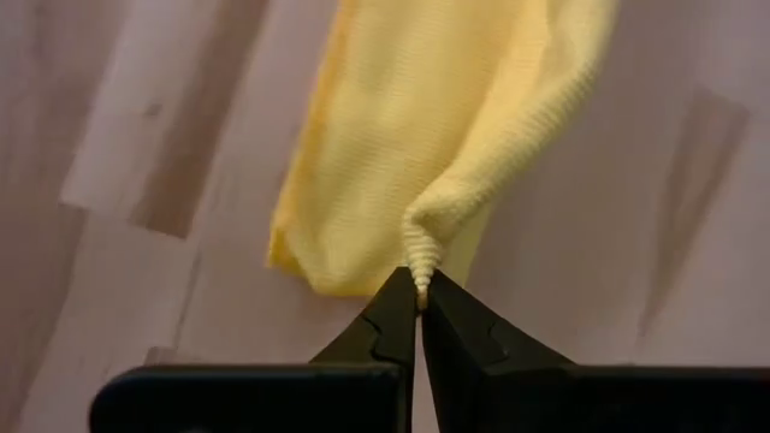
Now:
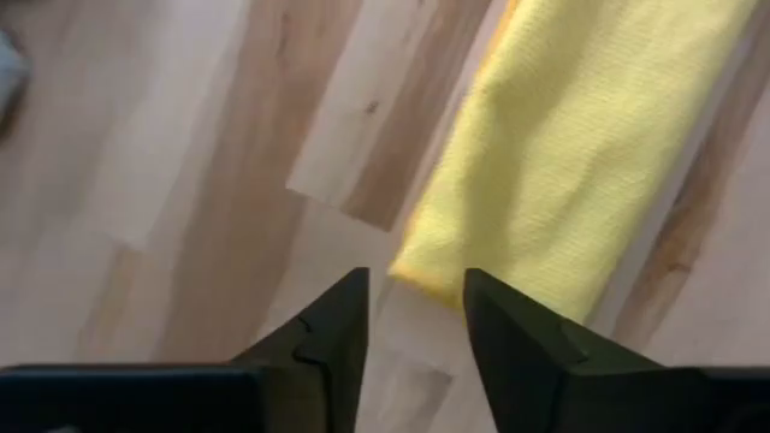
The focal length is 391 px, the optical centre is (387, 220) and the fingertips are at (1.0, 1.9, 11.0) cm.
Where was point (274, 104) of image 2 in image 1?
[35, 109]
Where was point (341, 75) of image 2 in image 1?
[114, 78]
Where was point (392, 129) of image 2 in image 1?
[178, 132]
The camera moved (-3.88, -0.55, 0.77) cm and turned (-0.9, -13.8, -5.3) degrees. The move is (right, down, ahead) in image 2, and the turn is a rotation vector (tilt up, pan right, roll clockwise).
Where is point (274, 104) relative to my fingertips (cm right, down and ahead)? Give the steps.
Match in image 1: (35, 109)
Lens distortion: small
With the camera's turn undone = (35, 109) rotated by (0.9, 13.8, 5.3) degrees = (186, 97)
Disparity in x = 186 - 274 = -88 px
Pixels from centre = 186 - 387 = -201 px
Depth = (focal length · move right - pixels from centre · move ahead) / disparity = (391 · (-3.88) - (-201) · 0.77) / (-88) = (-1517.08 - (-154.77)) / (-88) = -1362.31 / (-88) = 15.5 cm
Right of the camera = (x - centre x) · depth / focal length = (274 - 387) · 15.5 / 391 = -4.5 cm
Down from the camera = (y - centre y) · depth / focal length = (104 - 220) · 15.5 / 391 = -4.6 cm
Offset = (right, down, depth) - fingertips = (-4.5, -4.6, 15.5) - (1.0, 1.9, 11.0) = (-5.5, -6.5, 4.5) cm
Would the fingertips close on that exact spot? no
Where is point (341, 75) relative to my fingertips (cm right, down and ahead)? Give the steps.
Match in image 1: (114, 78)
Lens distortion: small
With the camera's turn undone = (114, 78) rotated by (0.9, 13.8, 5.3) degrees = (247, 70)
Disparity in x = 247 - 341 = -94 px
Pixels from centre = 247 - 387 = -140 px
Depth = (focal length · move right - pixels from centre · move ahead) / disparity = (391 · (-3.88) - (-140) · 0.77) / (-94) = (-1517.08 - (-107.8)) / (-94) = -1409.28 / (-94) = 15.0 cm
Right of the camera = (x - centre x) · depth / focal length = (341 - 387) · 15.0 / 391 = -1.8 cm
Down from the camera = (y - centre y) · depth / focal length = (75 - 220) · 15.0 / 391 = -5.6 cm
Offset = (right, down, depth) - fingertips = (-1.8, -5.6, 15.0) - (1.0, 1.9, 11.0) = (-2.8, -7.5, 4.0) cm
Would the fingertips close on that exact spot? no
